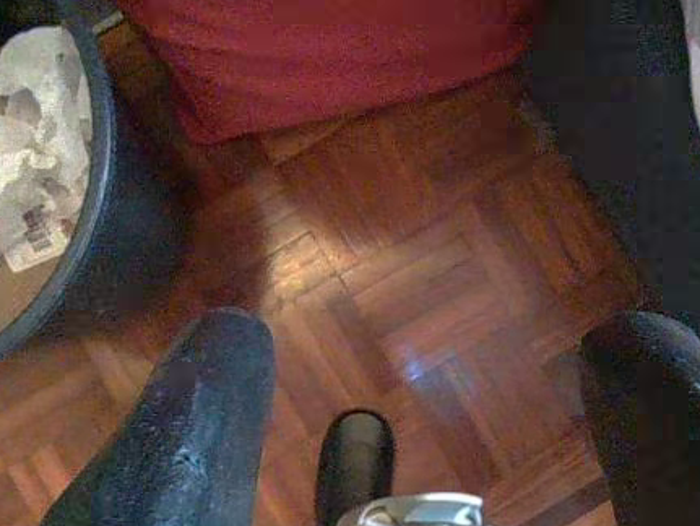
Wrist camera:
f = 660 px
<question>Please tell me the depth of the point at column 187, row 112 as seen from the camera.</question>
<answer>about 61.7 cm</answer>
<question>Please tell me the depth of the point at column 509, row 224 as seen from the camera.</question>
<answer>about 64.4 cm</answer>
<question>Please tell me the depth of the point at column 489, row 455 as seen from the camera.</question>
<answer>about 62.3 cm</answer>
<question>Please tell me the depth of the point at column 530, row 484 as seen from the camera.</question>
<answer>about 61.8 cm</answer>
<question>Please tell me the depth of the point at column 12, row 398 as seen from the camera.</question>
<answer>about 64.5 cm</answer>
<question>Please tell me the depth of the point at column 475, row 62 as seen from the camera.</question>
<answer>about 59.8 cm</answer>
